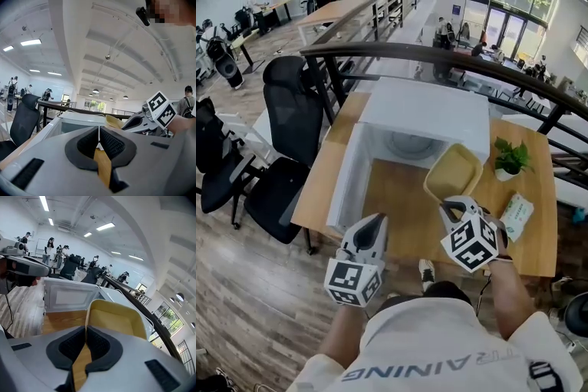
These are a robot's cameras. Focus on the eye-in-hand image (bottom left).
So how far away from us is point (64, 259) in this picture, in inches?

82.3 inches.

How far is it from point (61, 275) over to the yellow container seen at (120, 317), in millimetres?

1997 millimetres.

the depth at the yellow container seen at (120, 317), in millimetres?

174 millimetres.

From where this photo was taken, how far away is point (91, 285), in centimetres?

41.7 centimetres.

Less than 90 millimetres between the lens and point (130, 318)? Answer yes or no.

No.

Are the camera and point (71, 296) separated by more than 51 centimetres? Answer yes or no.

No.

